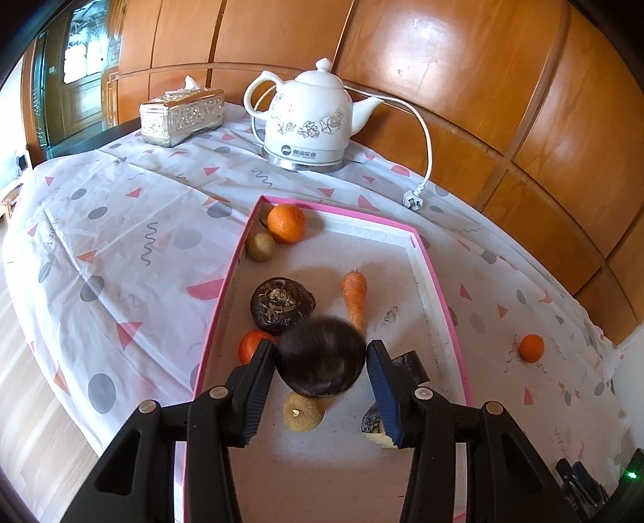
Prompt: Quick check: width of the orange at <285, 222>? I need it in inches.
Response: 1.5 inches

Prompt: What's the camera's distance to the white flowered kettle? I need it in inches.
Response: 12.2 inches

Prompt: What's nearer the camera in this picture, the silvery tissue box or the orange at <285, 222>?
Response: the orange

